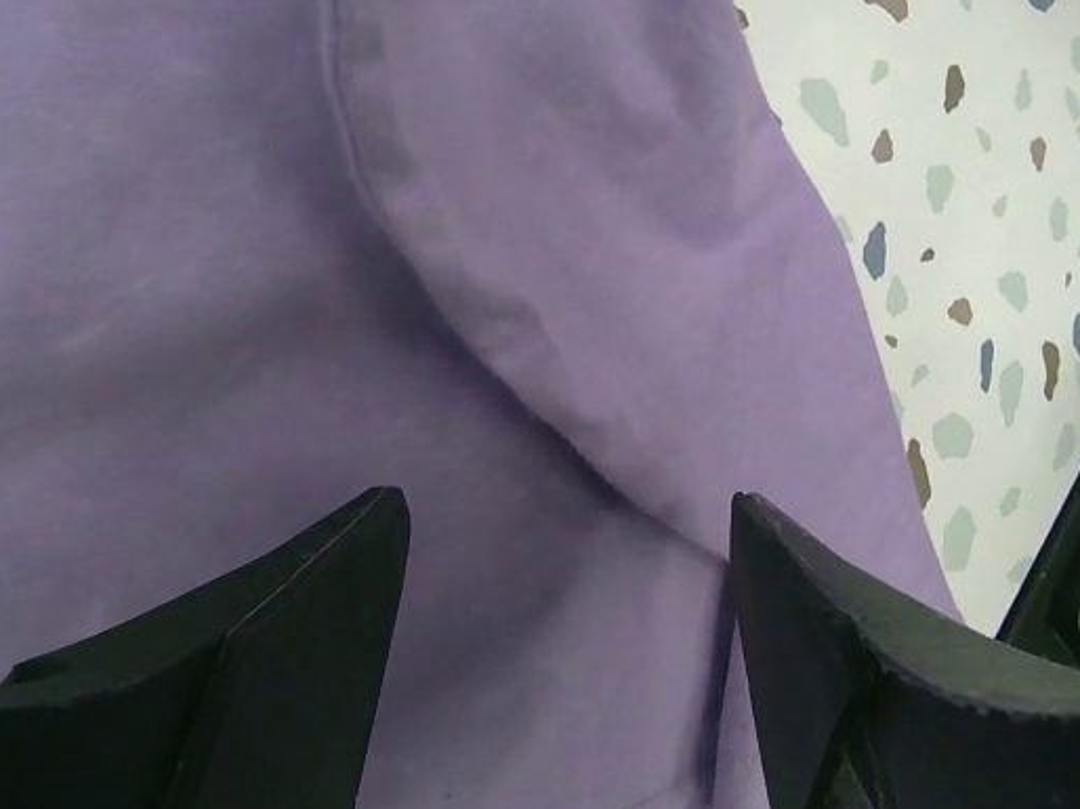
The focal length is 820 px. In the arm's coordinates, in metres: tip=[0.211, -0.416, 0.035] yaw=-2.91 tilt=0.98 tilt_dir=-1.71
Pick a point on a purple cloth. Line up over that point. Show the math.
Purple cloth: at (349, 177)
Spot straight below the gripper: (512, 496)
Offset right in the picture: about -0.035 m
Offset up in the picture: about 0.062 m
Picture right, in the arm's axes = (cos(yaw), sin(yaw)) = (cos(-2.91), sin(-2.91)) = (-0.973, -0.230)
Picture up, in the arm's axes = (-sin(yaw), cos(yaw)) = (0.230, -0.973)
Move = offset right * picture right + offset up * picture up = -0.035 * (-0.973, -0.230) + 0.062 * (0.230, -0.973) = (0.048, -0.052) m
New position = tip + move = (0.211, -0.416) + (0.048, -0.052) = (0.259, -0.468) m
Distance to move = sqrt(0.048^2 + (-0.052)^2) = 0.071 m
Already lined up (within 0.02 m)? 0.071 >= 0.02, so no
